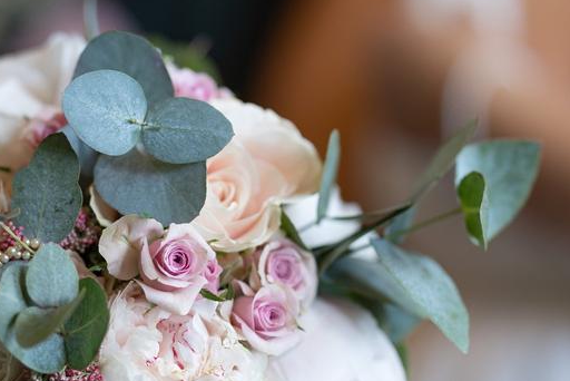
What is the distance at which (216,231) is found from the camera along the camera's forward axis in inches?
19.7

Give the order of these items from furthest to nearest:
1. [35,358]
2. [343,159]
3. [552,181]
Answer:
[343,159]
[552,181]
[35,358]

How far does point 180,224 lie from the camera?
49 cm

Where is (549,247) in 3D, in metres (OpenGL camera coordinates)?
(0.25, -0.06, -1.21)

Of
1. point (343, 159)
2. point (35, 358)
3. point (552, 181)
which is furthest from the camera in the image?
point (343, 159)

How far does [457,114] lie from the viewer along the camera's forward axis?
120 cm

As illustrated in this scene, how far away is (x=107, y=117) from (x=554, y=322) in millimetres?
837

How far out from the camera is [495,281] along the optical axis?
1.25 metres

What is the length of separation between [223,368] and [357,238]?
0.10 metres

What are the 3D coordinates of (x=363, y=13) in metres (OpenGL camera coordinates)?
(0.09, 0.21, -1.51)

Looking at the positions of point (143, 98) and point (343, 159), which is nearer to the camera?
point (143, 98)

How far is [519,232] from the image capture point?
48.0 inches

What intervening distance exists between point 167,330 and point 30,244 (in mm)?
63

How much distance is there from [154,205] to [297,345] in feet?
0.31

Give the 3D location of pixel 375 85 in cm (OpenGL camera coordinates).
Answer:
(9, 10, -128)

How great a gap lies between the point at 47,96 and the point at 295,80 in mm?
1024

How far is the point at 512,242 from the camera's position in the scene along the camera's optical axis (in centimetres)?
123

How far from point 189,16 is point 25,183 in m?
1.34

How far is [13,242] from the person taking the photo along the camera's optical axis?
1.58ft

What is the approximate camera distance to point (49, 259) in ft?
1.50

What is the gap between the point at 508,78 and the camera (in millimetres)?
1209

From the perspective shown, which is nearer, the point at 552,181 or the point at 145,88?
the point at 145,88

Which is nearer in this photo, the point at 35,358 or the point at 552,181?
the point at 35,358
